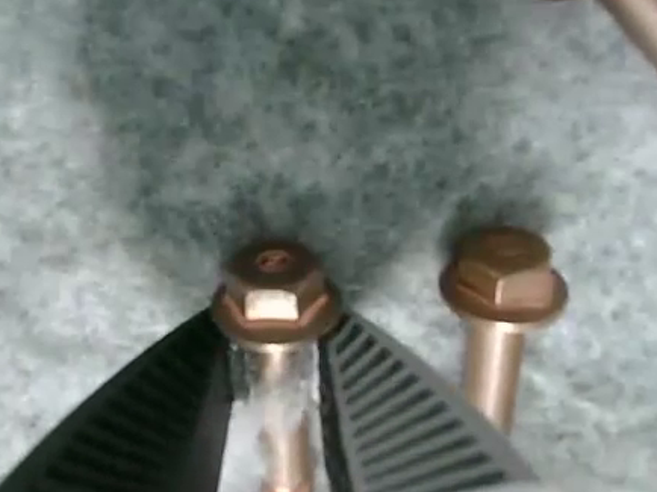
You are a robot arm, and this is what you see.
Of the spot at pixel [353, 453] and the spot at pixel [642, 73], the one with the larger depth is the spot at pixel [642, 73].
Looking through the camera, the copper bolt located at [273, 292] is about 0.104 metres away.
The distance from the camera to the spot at pixel [6, 423] is 0.131 metres.
From where the picture was taken, the spot at pixel [179, 239] is about 0.119 metres away.
The spot at pixel [429, 445] lies at roughly 0.089 metres from the camera.
The range from the camera to the spot at pixel [588, 246] is 0.133 metres.
The vector from the spot at pixel [6, 423] to the spot at pixel [642, 73] has a length of 0.132 metres.
